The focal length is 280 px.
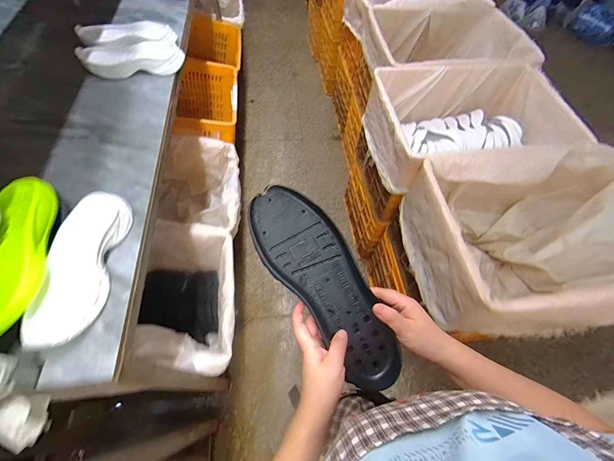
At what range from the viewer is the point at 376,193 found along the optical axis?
1198 millimetres

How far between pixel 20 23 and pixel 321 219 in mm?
1179

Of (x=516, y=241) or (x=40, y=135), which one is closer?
(x=40, y=135)

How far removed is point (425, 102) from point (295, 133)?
1.01 metres

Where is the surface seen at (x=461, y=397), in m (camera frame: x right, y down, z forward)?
(0.152, 0.164, 0.275)

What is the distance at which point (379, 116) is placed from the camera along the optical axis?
104.4 cm

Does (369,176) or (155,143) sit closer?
(155,143)

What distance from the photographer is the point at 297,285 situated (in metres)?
0.40

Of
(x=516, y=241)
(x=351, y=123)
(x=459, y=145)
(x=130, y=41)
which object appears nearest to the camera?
(x=130, y=41)

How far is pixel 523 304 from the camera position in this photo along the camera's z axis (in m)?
0.64

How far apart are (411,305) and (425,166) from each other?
1.882 ft

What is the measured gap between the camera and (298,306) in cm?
39.7

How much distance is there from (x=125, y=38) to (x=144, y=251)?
0.67m

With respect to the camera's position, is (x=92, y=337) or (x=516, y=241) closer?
(x=92, y=337)

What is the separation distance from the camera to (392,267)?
116.5cm

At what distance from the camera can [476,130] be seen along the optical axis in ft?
3.88

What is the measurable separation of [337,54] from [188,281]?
5.567 feet

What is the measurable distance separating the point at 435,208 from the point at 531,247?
443 millimetres

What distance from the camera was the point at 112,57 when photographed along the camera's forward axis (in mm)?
748

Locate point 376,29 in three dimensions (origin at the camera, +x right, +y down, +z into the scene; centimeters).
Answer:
(29.7, -85.4, 119.1)

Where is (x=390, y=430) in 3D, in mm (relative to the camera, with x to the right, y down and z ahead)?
(73, 174, 244)

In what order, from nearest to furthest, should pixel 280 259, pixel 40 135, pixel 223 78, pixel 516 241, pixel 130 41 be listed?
pixel 280 259 < pixel 40 135 < pixel 130 41 < pixel 516 241 < pixel 223 78

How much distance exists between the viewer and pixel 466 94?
3.817 ft
